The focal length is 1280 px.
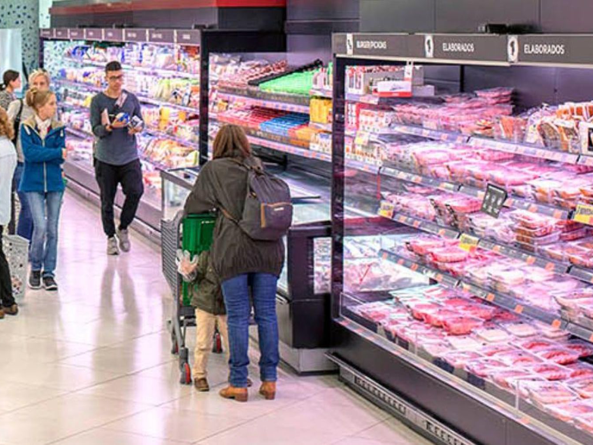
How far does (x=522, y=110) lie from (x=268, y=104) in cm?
346

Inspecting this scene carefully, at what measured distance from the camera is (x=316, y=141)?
8905 millimetres

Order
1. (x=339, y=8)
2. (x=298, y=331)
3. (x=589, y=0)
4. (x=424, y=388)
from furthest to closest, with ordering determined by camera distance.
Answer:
(x=339, y=8) > (x=298, y=331) > (x=424, y=388) > (x=589, y=0)

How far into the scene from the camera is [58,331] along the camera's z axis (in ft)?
29.5

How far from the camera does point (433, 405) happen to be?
21.3 ft

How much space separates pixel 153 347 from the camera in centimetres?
851

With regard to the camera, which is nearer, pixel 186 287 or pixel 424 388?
pixel 424 388

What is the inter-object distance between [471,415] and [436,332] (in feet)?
2.66

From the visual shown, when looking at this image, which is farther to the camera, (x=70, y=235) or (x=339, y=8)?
(x=70, y=235)

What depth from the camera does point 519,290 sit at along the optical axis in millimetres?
6120

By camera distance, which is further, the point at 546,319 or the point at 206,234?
the point at 206,234

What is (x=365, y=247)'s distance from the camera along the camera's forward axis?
7.69 m

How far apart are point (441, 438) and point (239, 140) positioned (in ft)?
6.64

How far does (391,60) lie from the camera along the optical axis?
7.02 meters

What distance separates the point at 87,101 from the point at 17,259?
263 inches

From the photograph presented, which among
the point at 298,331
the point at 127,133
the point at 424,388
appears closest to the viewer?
the point at 424,388

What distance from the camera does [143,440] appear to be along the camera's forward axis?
6564 millimetres

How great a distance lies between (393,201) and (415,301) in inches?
22.6

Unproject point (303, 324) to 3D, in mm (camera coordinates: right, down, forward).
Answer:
(45, 617, 7785)

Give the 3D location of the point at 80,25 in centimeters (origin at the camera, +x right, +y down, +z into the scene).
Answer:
(-291, -265, 1724)

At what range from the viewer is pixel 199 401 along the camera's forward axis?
7.26 metres

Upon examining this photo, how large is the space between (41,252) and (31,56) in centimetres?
1261

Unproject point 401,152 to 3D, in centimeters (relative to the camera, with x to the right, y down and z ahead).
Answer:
(58, -39, 714)
